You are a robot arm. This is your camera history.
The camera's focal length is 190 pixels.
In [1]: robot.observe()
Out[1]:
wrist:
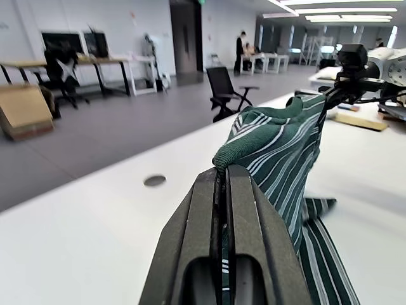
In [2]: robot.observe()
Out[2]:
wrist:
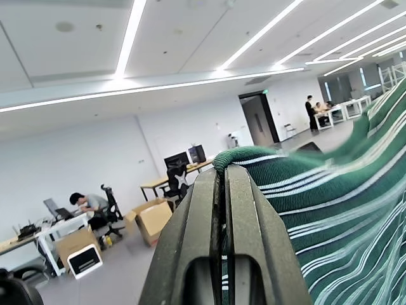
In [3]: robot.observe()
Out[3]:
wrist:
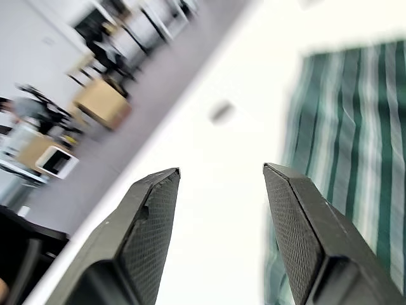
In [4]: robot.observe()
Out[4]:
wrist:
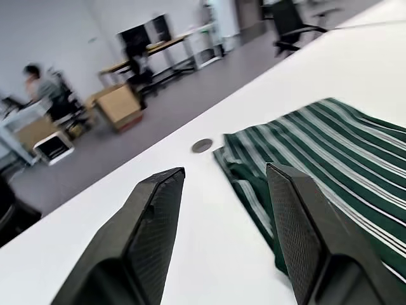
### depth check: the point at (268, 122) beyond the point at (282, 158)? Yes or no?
yes

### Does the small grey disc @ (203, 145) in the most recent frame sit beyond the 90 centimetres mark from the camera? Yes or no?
no

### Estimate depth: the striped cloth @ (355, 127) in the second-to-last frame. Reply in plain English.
In camera coordinates, the striped cloth @ (355, 127) in the second-to-last frame has a depth of 22.4 centimetres.

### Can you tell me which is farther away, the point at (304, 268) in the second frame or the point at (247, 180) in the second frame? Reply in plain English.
Given the point at (304, 268) in the second frame and the point at (247, 180) in the second frame, the farther one from the lens is the point at (304, 268) in the second frame.

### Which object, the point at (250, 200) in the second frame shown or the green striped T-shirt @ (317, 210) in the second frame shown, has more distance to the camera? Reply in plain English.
When the point at (250, 200) in the second frame shown and the green striped T-shirt @ (317, 210) in the second frame shown are compared by camera distance, the farther is the green striped T-shirt @ (317, 210) in the second frame shown.

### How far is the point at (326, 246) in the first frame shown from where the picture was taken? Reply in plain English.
The distance between the camera and the point at (326, 246) in the first frame shown comes out to 31.2 centimetres.

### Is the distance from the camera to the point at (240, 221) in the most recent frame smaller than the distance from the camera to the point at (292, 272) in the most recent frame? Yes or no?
no

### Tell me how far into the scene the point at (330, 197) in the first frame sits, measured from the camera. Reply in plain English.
The distance between the camera and the point at (330, 197) in the first frame comes out to 41.6 centimetres.

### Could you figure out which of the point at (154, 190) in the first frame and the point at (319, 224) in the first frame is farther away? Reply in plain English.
Comparing the point at (154, 190) in the first frame with the point at (319, 224) in the first frame, the object at greater depth is the point at (154, 190) in the first frame.

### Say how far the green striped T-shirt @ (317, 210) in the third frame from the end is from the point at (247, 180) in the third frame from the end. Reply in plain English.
Going straight from the green striped T-shirt @ (317, 210) in the third frame from the end to the point at (247, 180) in the third frame from the end covers 6.6 centimetres.

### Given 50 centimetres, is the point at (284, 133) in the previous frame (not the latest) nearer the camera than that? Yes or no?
yes

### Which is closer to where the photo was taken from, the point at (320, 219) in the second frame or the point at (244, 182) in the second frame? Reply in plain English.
Of the two, the point at (320, 219) in the second frame and the point at (244, 182) in the second frame, the one nearest the camera is the point at (244, 182) in the second frame.

